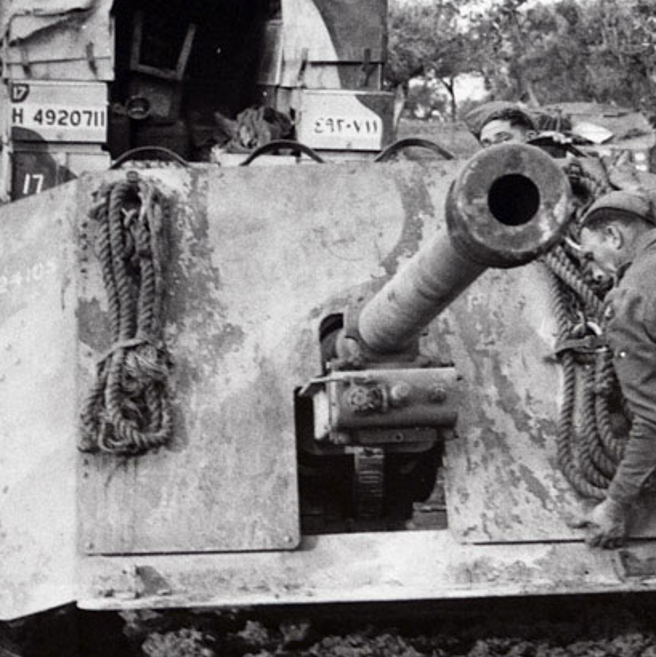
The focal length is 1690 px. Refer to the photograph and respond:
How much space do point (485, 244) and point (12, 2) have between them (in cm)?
620

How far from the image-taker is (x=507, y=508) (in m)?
5.76

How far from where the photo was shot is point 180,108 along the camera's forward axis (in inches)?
403

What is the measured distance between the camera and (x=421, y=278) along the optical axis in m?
4.76

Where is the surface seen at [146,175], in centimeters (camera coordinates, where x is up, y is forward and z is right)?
(54, 592, -64)

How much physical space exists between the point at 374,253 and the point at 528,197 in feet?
6.44

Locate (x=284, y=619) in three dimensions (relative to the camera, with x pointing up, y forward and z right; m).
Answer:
(-1.01, 5.86, -0.15)

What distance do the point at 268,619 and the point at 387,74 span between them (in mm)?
4857

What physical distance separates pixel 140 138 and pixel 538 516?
4.78m

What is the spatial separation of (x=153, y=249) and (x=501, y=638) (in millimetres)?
1785

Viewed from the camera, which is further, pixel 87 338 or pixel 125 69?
pixel 125 69

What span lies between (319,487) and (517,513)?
34.7 inches

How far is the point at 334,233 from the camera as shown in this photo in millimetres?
6058

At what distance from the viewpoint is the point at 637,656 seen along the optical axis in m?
5.52

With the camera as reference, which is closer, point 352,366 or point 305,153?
point 352,366

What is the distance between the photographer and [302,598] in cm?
543

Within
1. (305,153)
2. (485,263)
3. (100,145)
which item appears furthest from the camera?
(100,145)

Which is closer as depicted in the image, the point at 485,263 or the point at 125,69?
the point at 485,263

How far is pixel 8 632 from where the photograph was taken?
19.0 ft

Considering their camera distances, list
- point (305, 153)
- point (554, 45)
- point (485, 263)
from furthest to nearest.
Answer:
point (554, 45), point (305, 153), point (485, 263)

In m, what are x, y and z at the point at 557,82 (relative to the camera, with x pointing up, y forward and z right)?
(5.36, 37.14, 4.99)

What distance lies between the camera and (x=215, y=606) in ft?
17.7

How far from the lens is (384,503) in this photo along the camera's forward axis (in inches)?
244
